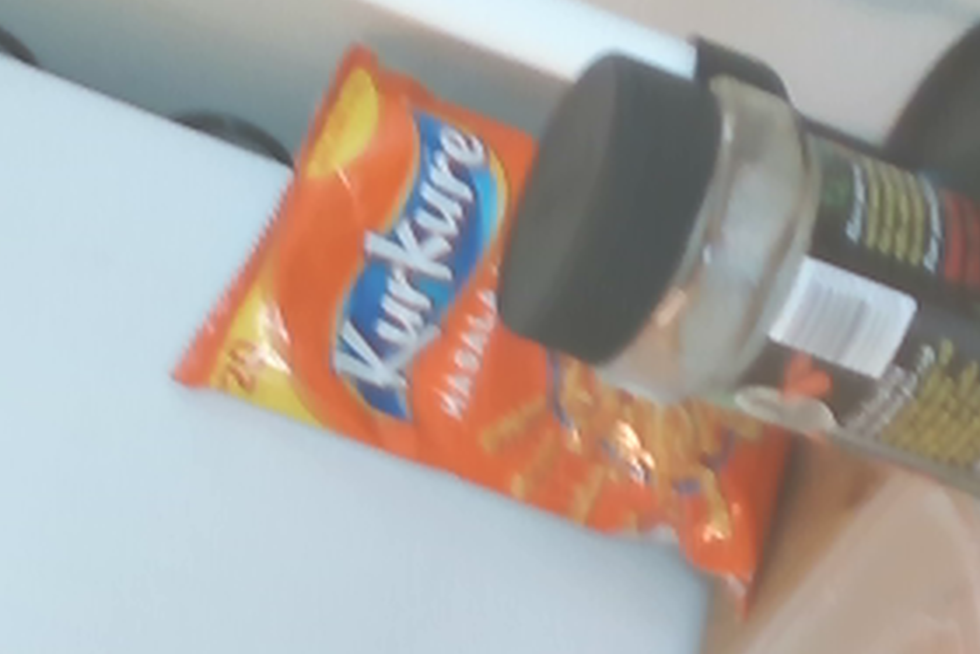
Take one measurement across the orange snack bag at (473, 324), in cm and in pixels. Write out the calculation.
Physical size ≈ 17.9 cm
Edge pixels: (278, 218), (776, 488)
Size in the image = √((776 − 278)² + (488 − 218)²) = 566 px
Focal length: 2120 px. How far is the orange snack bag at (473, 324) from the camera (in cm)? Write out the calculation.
Depth = focal length × physical size ÷ size in the image = 2120 × 17.9 ÷ 566 = 67.0 cm
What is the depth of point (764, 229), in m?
0.413
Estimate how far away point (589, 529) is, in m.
0.744
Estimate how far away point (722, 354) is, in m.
0.426
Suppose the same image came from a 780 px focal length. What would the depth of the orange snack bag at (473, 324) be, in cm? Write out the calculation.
Depth = focal length × physical size ÷ size in the image = 780 × 17.9 ÷ 566 = 24.7 cm
